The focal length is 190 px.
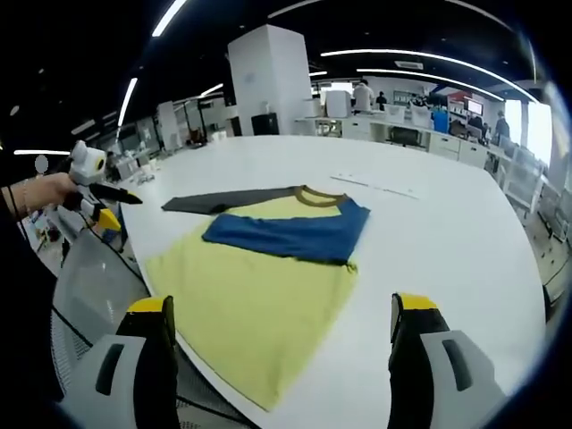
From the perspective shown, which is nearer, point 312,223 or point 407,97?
point 312,223

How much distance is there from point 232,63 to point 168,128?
3.285 m

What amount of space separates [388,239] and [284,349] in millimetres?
263

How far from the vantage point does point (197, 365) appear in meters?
0.167

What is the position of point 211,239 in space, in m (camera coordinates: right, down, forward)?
(-0.150, 0.053, 0.381)

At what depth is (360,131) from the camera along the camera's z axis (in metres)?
2.102

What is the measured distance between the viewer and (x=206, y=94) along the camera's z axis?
192.06 inches

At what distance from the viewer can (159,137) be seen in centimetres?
471.7

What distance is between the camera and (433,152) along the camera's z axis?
1589 mm

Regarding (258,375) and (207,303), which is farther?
(207,303)

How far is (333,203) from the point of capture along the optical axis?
0.441 m

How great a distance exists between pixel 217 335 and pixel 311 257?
0.190 meters

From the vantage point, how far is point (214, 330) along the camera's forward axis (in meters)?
0.213

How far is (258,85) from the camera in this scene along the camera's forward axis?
2595 millimetres

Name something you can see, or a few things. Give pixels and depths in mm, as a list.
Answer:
- chest (259, 304): 246 mm

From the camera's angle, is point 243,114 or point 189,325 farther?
point 243,114

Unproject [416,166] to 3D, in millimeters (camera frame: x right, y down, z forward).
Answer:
(531, -193, 596)

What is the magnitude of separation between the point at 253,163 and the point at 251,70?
9.280 ft
